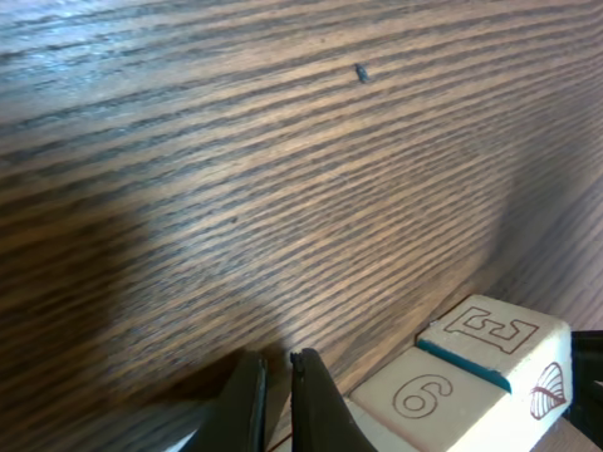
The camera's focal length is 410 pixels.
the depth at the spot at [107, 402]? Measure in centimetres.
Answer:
7.8 cm
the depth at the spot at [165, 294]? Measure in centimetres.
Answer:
8.2 cm
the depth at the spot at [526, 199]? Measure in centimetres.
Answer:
15.5 cm
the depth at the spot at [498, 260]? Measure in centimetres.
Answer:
15.0 cm
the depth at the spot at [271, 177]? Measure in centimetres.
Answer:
9.2 cm
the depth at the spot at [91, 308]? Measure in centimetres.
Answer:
7.3 cm
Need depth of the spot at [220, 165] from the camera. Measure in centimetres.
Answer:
8.4 cm
